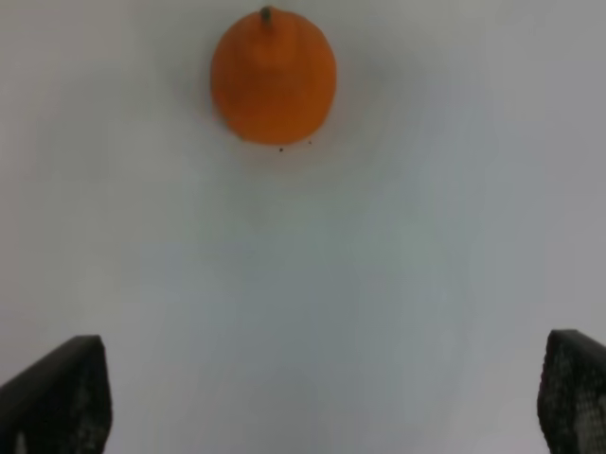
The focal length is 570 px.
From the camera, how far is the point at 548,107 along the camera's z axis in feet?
1.226

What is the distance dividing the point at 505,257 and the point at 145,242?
0.220m

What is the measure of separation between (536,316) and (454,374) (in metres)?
0.059

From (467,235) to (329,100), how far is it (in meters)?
0.119

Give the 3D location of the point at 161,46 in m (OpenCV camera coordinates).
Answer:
(-0.095, -0.126, 0.393)

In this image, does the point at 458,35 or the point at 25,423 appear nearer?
the point at 25,423

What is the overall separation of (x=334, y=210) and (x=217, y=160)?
0.083m

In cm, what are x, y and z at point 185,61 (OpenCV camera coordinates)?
(-7.9, -11.5, 39.0)

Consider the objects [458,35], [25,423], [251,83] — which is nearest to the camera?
[25,423]

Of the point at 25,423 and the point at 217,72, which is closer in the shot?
the point at 25,423

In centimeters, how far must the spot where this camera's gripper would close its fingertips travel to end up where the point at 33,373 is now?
5.5

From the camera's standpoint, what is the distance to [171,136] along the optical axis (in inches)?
14.72

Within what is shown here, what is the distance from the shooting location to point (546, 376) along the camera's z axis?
4.63 inches

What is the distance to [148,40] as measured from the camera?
15.54 inches

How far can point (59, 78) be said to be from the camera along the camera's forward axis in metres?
0.387

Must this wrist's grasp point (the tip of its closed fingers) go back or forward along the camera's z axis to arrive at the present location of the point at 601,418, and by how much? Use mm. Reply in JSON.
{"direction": "back", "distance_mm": 22}

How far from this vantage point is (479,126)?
14.61 inches

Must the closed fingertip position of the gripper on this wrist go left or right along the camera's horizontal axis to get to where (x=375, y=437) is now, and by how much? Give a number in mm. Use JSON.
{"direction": "right", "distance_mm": 37}

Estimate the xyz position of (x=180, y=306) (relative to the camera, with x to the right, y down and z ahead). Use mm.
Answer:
(-72, 46, 343)

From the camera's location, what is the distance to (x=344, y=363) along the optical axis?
333 millimetres

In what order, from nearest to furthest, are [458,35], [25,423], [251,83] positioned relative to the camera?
[25,423] → [251,83] → [458,35]

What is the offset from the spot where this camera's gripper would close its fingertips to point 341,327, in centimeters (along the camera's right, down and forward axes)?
(1.9, 2.7, 21.9)

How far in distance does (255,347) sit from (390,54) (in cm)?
21.4

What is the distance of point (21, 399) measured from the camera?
9.1 cm

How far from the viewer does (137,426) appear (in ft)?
1.074

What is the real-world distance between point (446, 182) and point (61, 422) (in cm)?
30.1

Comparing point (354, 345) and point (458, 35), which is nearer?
point (354, 345)
